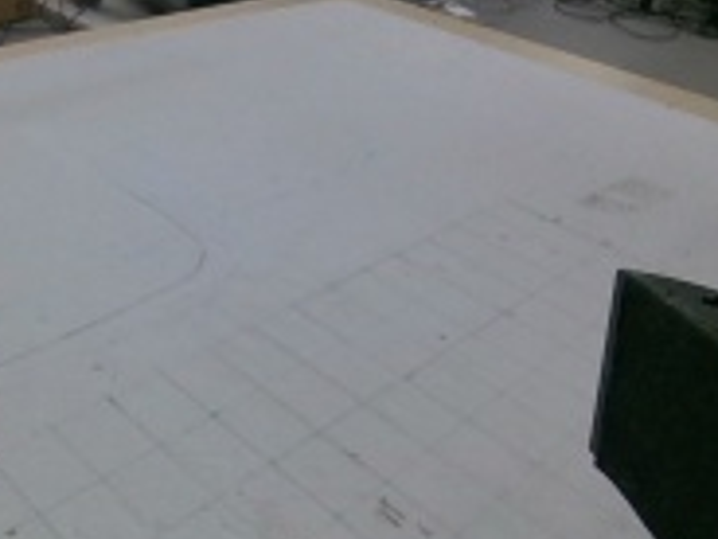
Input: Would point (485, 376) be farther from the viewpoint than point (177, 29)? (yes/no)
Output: No
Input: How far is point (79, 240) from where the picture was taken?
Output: 30.8 centimeters
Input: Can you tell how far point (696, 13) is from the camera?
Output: 340.5 centimeters
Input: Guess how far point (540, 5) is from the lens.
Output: 323.8 centimeters
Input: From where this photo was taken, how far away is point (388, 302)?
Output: 30.7 centimeters
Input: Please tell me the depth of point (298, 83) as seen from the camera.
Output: 48.2 centimeters
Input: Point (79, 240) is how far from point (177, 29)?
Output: 26.9 centimeters
